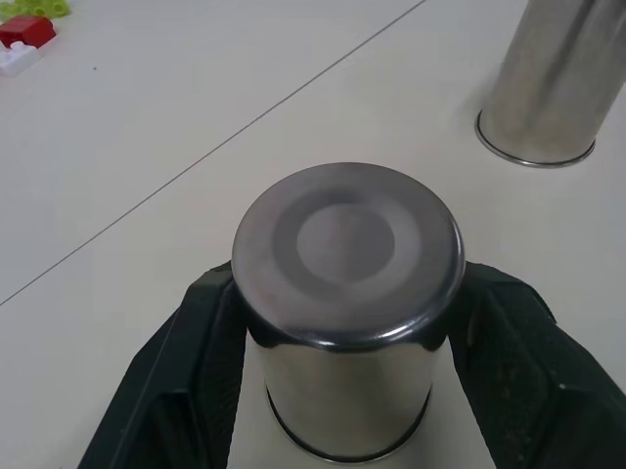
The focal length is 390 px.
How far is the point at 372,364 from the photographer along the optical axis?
0.070 meters

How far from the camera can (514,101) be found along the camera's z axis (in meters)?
0.186

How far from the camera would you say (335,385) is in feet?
0.249

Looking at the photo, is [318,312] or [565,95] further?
[565,95]

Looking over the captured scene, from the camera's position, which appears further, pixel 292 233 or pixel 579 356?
pixel 292 233

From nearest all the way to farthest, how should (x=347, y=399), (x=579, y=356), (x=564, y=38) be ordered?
(x=579, y=356)
(x=347, y=399)
(x=564, y=38)

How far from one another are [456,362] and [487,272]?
0.070 ft

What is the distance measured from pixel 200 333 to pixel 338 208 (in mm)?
39

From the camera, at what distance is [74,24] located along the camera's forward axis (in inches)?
13.55

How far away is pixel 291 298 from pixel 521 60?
17.0 centimetres

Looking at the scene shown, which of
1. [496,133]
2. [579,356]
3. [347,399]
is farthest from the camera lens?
[496,133]

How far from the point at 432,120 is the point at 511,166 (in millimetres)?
52

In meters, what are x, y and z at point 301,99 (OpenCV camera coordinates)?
(-0.007, -0.088, 0.246)

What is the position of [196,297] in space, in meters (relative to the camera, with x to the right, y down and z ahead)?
(-0.023, 0.012, 0.075)

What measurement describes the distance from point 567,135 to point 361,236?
0.163m

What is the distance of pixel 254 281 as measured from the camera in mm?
75

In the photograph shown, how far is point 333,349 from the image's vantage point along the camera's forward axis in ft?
0.219

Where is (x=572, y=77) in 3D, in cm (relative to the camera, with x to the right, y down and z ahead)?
(11.3, -6.9, 16.6)

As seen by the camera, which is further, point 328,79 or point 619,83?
point 328,79

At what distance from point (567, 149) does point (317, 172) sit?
0.536 feet

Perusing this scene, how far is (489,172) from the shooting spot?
199mm

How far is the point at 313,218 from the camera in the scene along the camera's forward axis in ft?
0.275

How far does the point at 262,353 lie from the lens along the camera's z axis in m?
0.080
